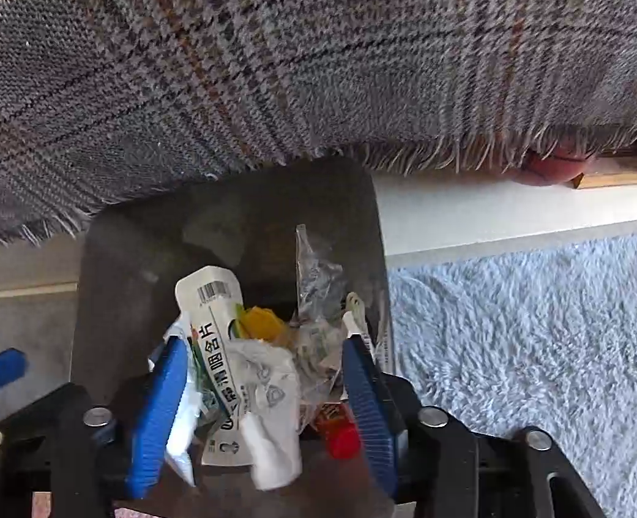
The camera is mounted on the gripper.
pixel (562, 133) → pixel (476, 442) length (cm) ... 16.5
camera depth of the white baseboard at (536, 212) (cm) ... 34.3
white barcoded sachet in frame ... yes
